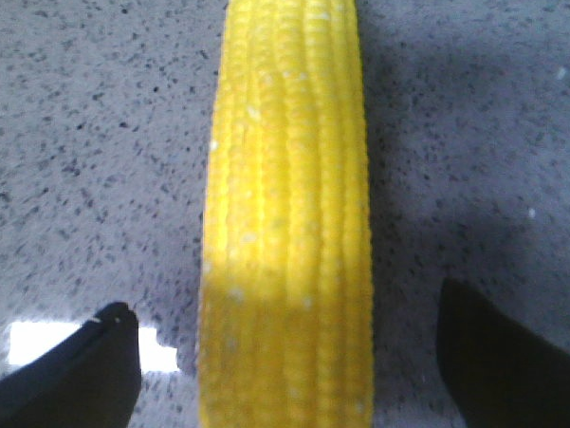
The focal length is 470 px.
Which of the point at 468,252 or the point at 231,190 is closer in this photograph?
the point at 231,190

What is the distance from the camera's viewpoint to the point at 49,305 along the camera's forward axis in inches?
6.56

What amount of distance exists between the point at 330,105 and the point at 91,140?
0.302 ft

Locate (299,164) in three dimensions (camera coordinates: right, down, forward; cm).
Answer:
(0.4, -1.3, 12.6)

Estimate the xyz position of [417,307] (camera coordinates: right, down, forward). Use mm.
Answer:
(47, 33, 166)

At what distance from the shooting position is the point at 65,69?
0.171 m

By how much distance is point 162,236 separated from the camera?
168 mm

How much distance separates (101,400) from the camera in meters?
0.096

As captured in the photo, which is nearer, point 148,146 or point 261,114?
point 261,114

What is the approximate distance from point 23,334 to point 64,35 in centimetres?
10.9

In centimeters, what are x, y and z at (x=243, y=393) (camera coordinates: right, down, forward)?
(-1.0, 4.5, 11.8)

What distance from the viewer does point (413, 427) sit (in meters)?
0.164

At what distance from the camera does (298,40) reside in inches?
5.13

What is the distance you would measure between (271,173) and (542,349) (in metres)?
0.073

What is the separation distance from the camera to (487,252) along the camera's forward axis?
0.167 meters

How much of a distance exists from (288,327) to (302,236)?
23 millimetres

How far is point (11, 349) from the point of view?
0.166 metres

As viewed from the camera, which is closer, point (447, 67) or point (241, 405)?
point (241, 405)

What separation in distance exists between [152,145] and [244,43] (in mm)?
57

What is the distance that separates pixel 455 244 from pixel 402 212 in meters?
0.022

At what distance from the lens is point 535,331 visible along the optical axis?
0.544 ft
